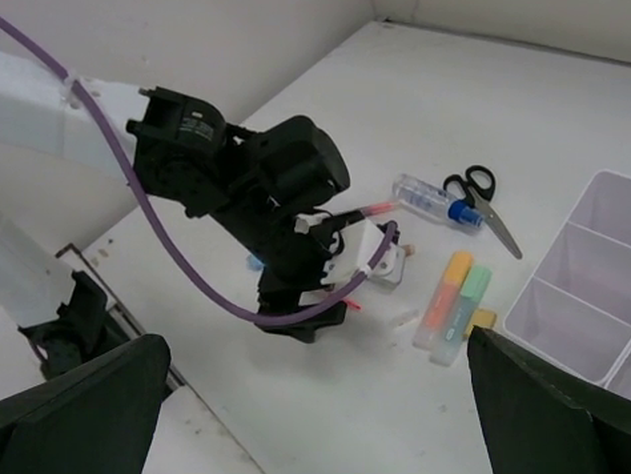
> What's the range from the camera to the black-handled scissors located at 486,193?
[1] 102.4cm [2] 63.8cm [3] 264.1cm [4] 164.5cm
2
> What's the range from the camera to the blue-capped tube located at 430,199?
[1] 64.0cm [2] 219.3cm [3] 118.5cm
1
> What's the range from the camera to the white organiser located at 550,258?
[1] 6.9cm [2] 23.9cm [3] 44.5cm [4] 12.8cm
3
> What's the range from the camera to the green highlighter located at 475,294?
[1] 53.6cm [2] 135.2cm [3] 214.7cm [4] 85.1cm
1
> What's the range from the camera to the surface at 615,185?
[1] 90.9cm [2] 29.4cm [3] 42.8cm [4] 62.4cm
3
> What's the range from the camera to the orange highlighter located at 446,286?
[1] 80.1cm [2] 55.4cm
2
